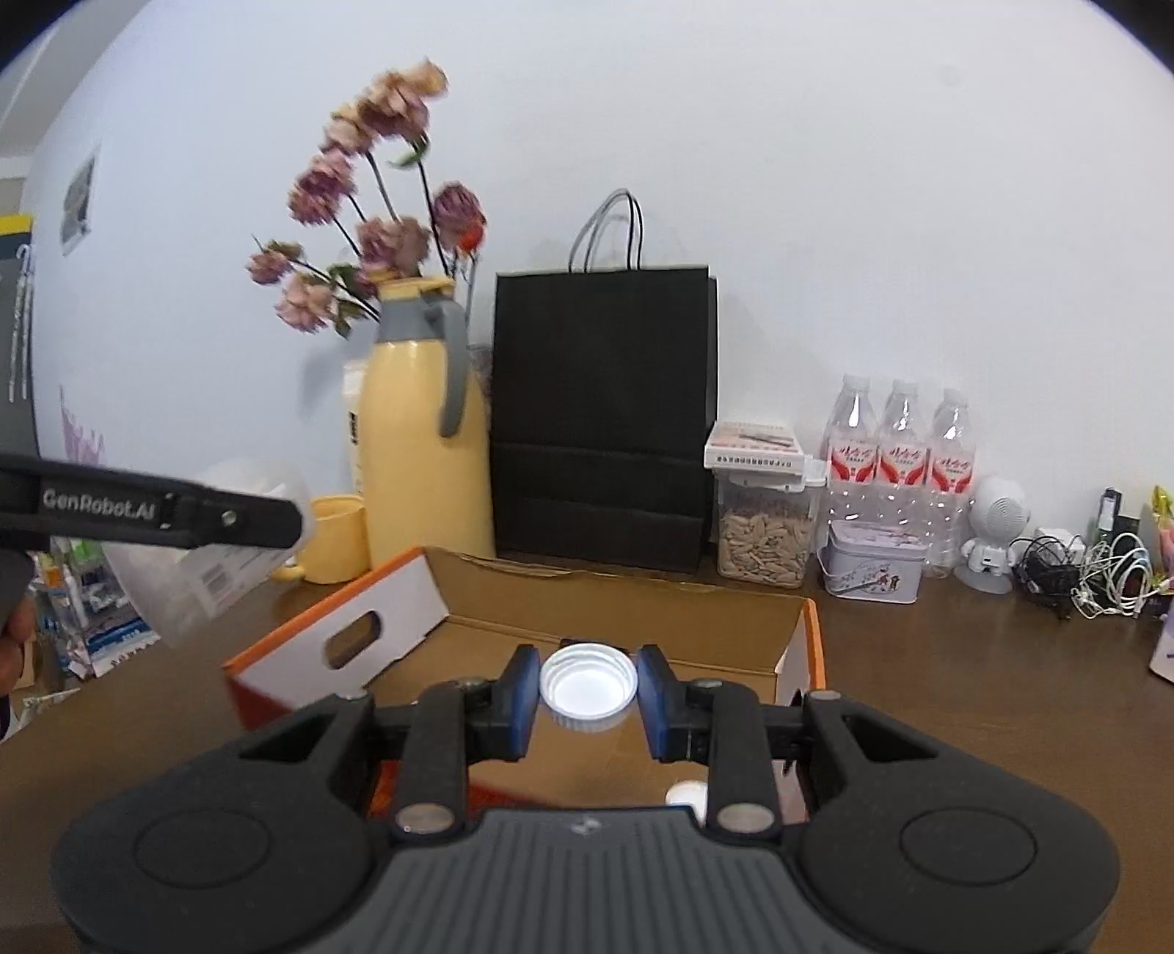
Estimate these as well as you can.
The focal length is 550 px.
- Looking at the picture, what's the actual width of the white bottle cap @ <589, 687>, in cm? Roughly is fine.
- ~2 centimeters.
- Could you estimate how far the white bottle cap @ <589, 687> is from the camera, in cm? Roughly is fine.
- ~12 centimeters.
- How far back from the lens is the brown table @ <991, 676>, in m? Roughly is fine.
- ~0.37 meters.
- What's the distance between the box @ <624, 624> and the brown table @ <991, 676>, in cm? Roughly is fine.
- ~33 centimeters.
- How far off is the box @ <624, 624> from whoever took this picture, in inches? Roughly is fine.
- ~17 inches.
